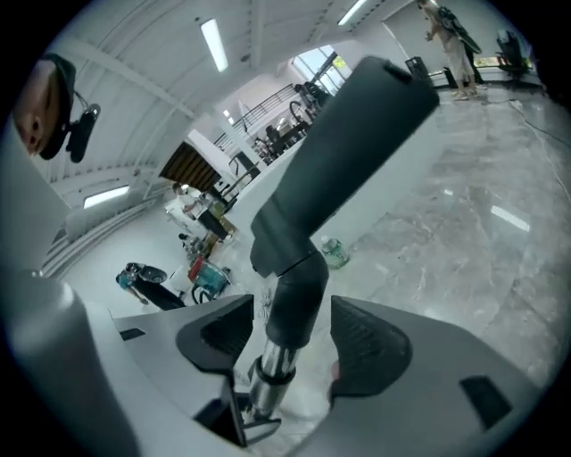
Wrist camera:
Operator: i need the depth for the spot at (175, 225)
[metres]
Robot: 3.98 metres.
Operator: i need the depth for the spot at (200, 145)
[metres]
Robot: 2.93 metres.
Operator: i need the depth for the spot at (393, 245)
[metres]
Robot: 0.55 metres.
